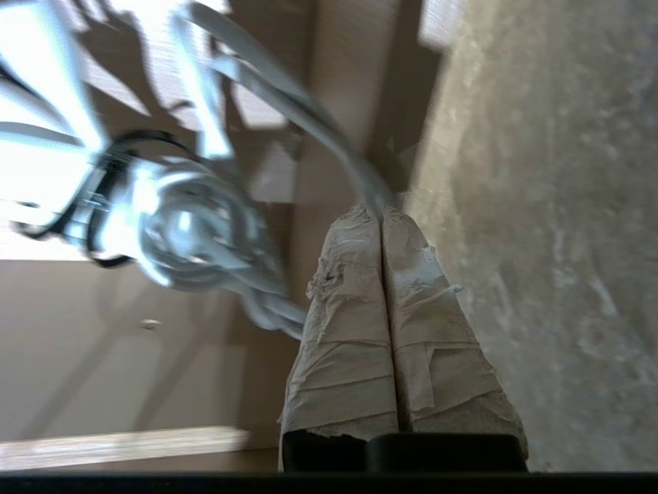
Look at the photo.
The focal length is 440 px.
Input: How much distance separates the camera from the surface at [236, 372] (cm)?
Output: 23.1 cm.
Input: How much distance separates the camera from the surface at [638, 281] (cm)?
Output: 18.1 cm.
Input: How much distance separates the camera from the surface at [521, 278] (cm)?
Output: 25.6 cm.
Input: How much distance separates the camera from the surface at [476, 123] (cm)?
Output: 30.7 cm.
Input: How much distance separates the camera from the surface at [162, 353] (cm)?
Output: 23.1 cm.
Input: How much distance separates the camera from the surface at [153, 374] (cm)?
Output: 21.9 cm.
